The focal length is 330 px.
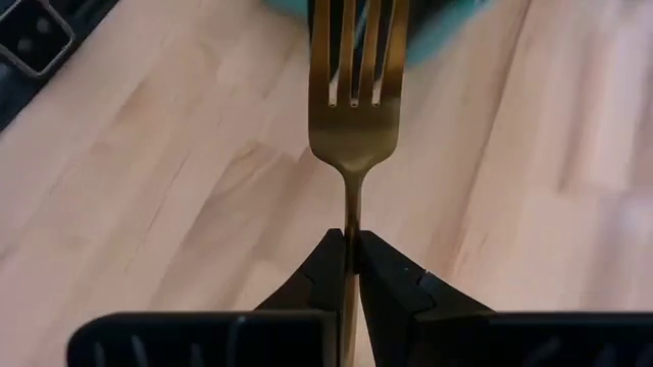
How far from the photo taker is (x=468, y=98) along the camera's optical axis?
11.62 inches

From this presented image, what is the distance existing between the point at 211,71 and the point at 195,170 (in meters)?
0.085

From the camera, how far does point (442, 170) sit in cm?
27.1

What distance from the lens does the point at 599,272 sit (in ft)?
0.874

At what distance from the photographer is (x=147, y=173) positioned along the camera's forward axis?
9.34 inches

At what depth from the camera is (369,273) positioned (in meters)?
0.088

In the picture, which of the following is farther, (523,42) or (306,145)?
(523,42)

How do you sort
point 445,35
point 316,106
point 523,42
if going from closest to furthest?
point 316,106 → point 445,35 → point 523,42

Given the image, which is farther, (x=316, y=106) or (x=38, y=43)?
(x=38, y=43)

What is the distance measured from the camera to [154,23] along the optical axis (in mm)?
272

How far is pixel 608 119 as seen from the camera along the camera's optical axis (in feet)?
1.022

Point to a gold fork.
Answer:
[352, 97]

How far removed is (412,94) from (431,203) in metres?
0.098

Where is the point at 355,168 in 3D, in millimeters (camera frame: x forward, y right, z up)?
(89, 9, 5)

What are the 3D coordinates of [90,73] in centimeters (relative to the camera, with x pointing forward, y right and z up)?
(25.2, -18.0, 8.6)

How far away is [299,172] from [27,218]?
7.31 inches

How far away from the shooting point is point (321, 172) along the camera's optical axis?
25.6 centimetres

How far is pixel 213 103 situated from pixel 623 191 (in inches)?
14.32
